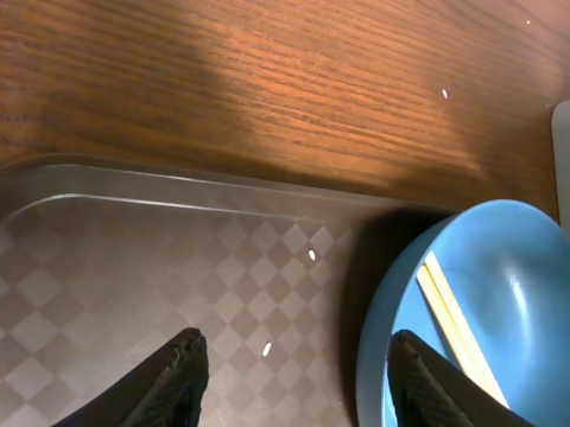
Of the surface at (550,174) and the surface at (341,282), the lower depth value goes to the surface at (341,282).
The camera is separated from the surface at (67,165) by 15.7 cm.
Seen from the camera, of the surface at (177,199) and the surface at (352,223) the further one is the surface at (352,223).
